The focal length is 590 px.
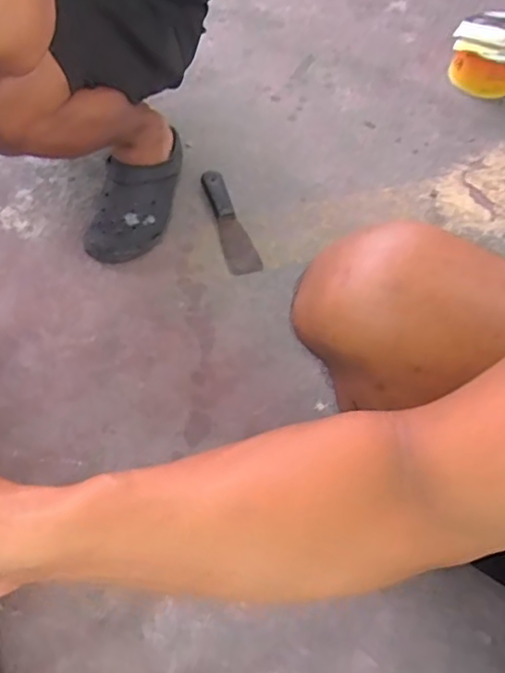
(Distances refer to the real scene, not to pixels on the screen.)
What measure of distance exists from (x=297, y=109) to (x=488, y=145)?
332 mm

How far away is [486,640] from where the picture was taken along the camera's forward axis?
2.199 feet

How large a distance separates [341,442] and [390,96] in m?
0.956

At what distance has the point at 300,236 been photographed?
3.042 feet

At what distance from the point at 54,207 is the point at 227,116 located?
1.151 feet

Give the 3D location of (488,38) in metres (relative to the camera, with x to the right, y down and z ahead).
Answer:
(0.400, -0.515, 1.083)

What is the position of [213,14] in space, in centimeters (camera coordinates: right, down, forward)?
(-8.1, -62.5, 114.7)

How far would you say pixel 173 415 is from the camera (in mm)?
732

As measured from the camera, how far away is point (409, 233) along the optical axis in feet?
1.294

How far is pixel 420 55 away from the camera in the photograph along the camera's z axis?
1.194 meters

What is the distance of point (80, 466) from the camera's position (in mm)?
682

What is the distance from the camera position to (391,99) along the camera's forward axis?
1114mm

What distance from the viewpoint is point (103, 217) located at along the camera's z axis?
0.828m

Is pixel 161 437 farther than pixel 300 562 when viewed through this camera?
Yes

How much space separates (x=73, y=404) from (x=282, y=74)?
2.321ft

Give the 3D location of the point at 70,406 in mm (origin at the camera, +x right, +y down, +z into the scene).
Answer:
(-235, 89, 733)

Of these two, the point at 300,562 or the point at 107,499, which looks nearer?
the point at 107,499

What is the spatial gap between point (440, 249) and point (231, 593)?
9.57 inches

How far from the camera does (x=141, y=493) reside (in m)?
0.286

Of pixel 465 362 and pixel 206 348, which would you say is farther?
pixel 206 348

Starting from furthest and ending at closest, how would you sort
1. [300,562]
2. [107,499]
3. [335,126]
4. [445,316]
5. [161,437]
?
[335,126], [161,437], [445,316], [300,562], [107,499]

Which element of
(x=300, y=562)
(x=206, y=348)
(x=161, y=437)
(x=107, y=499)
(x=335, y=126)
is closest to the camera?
(x=107, y=499)

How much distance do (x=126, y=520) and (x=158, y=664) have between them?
428mm
